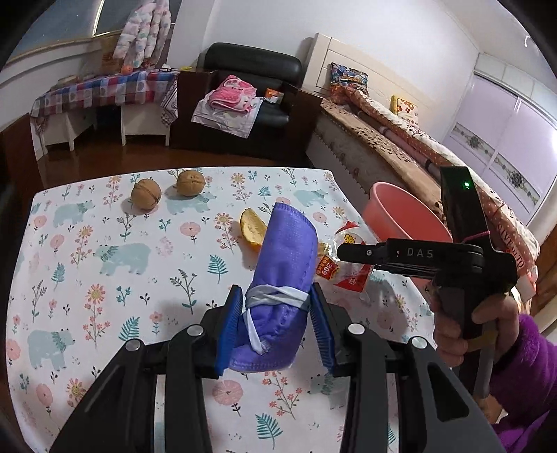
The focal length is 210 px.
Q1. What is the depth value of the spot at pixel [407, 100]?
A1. About 170.7cm

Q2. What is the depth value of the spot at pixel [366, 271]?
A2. About 21.3cm

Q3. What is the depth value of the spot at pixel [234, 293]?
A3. About 10.9cm

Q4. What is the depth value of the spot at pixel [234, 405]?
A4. About 12.1cm

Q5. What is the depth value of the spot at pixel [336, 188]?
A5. About 36.7cm

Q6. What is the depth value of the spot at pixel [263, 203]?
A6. About 29.3cm

